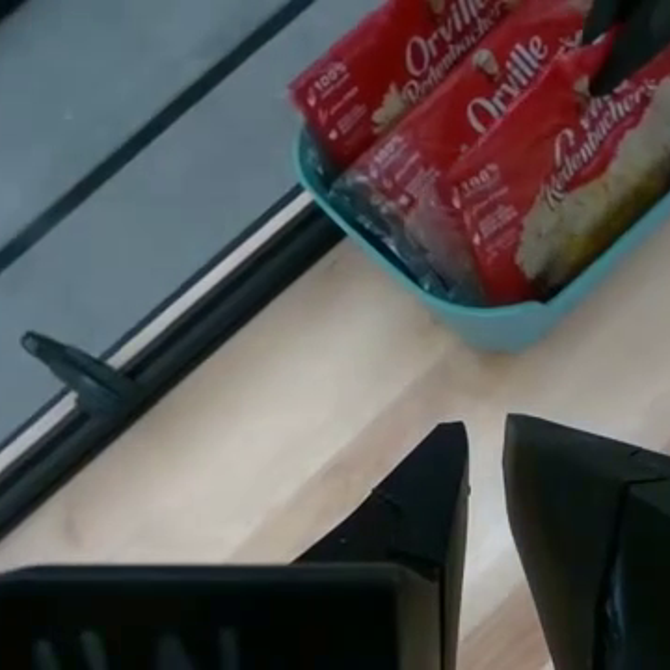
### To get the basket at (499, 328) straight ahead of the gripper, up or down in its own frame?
down

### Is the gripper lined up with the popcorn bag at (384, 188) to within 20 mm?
no

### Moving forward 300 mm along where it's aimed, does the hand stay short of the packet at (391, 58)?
no

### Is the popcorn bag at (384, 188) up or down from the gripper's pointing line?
up

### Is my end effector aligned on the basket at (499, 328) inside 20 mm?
no

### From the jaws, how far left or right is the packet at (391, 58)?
left by 25 mm

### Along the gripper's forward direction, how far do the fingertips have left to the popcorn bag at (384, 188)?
184 mm

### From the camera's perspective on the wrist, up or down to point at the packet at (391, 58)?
up

